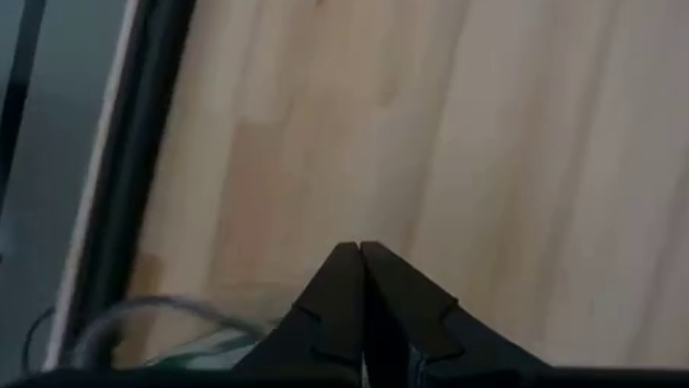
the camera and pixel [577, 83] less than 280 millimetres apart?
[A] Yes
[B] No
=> [A]
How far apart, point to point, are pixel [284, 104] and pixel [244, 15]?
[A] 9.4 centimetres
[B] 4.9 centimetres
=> [B]
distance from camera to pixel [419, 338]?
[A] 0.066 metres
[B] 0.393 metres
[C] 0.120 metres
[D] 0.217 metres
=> [A]
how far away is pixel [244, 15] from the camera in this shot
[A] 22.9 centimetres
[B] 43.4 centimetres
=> [A]
